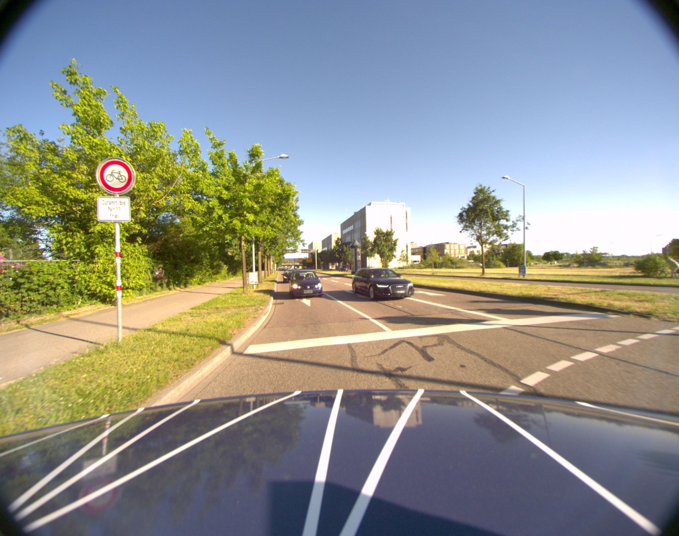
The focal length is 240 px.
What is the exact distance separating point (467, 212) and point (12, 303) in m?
33.5

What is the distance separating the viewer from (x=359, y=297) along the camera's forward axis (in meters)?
12.8

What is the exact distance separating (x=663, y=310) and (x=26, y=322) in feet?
64.0

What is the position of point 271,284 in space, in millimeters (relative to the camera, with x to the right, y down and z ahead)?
(-6798, 1335, 23385)

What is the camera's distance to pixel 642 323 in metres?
5.74

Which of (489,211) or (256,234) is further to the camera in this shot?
(489,211)

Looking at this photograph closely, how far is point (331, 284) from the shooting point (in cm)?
2178

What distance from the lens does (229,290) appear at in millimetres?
17717

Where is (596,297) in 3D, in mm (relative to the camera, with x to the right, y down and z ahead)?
(9619, 1011, 8959)

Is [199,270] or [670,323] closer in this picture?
[670,323]

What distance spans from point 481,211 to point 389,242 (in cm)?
3032

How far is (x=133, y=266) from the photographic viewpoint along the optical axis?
33.3 ft

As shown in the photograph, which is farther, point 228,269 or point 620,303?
point 228,269

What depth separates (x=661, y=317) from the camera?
19.9ft

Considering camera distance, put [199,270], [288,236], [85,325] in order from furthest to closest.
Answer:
[288,236]
[199,270]
[85,325]

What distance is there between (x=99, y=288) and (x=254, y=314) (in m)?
6.40

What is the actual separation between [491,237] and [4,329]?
35051 millimetres

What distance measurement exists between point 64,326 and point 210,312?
3756 mm

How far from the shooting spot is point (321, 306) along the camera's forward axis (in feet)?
33.9

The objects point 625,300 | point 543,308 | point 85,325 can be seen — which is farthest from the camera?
point 625,300

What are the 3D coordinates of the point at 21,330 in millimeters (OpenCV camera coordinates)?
(-8475, 1582, 6332)

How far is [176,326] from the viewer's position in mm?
6710

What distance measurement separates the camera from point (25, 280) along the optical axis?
779cm
